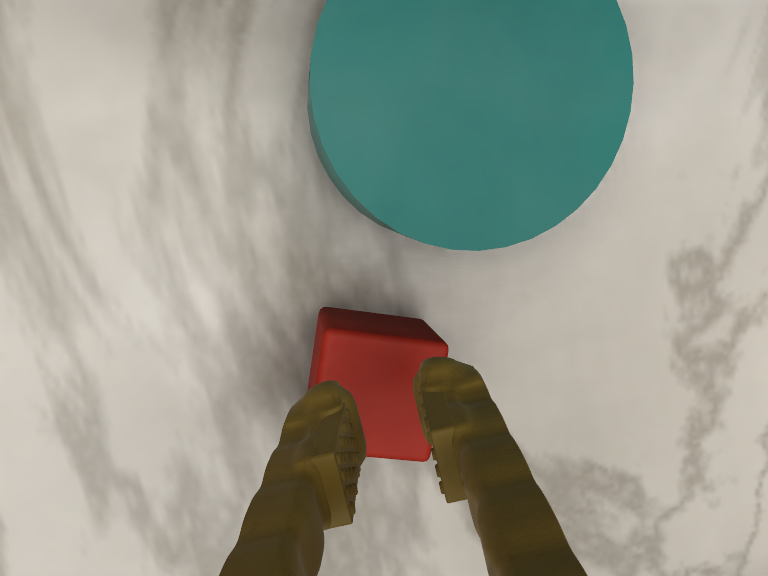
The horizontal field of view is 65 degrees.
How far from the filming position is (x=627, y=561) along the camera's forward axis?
0.965ft

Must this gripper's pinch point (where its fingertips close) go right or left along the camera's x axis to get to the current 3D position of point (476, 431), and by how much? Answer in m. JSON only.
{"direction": "right", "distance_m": 0.018}

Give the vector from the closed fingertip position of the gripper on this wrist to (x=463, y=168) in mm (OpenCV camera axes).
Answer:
(25, -76, 34)

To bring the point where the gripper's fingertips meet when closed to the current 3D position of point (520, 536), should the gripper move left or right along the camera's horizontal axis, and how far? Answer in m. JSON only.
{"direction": "right", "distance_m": 0.019}

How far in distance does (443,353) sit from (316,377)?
0.046m

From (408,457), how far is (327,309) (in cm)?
6.7

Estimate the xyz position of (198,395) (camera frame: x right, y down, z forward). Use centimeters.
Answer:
(-7.7, 4.5, 25.3)

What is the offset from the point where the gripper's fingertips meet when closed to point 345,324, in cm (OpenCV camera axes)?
(-1.6, -2.2, 5.1)

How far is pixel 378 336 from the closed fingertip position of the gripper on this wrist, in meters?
0.048

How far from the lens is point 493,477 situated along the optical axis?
11.1 cm

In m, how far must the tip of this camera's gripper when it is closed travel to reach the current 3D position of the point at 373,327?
0.058

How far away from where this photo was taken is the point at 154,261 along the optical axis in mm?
243

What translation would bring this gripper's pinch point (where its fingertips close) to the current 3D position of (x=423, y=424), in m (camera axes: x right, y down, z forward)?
(0.009, 0.001, -0.005)

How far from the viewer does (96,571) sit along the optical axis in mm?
258

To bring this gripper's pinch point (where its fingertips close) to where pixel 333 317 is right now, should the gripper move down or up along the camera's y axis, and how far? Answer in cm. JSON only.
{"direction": "up", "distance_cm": 2.4}

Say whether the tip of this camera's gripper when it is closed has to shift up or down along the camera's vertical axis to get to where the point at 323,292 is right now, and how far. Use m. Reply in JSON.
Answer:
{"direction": "up", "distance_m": 0.034}

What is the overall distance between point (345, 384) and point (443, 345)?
37 mm

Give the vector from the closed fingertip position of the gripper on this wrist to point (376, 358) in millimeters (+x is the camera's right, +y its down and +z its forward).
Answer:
(-4, -11, 44)

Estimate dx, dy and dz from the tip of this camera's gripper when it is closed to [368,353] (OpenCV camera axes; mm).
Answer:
(-7, -13, 43)

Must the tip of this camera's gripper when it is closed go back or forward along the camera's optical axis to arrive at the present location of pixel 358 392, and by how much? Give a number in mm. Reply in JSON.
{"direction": "forward", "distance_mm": 45}
